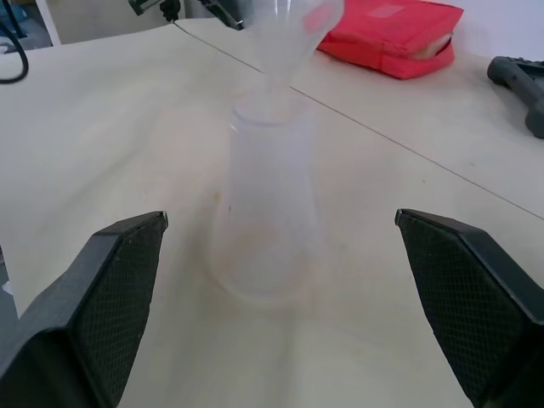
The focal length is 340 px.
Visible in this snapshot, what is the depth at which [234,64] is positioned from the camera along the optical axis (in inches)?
21.88

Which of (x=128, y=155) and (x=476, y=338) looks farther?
(x=128, y=155)

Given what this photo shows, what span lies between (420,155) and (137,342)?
0.371 m

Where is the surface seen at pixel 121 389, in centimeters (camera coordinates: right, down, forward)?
(-3.0, 3.9, 6.8)

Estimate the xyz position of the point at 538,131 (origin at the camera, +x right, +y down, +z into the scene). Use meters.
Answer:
(0.334, -0.089, 0.405)

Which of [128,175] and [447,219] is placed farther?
[128,175]

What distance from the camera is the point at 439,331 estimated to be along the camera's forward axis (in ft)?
0.252

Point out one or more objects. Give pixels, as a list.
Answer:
- translucent bottle (265, 205)

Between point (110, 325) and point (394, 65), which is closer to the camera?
point (110, 325)

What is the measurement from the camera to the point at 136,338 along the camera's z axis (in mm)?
74

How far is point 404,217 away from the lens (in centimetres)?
9.8

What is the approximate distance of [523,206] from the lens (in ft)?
1.023

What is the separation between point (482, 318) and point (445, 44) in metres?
0.611

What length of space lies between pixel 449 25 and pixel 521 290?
60.5 cm

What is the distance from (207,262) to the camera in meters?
0.252

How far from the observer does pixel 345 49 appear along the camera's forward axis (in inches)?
21.48

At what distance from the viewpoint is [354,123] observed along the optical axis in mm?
421

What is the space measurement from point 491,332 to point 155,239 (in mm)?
80
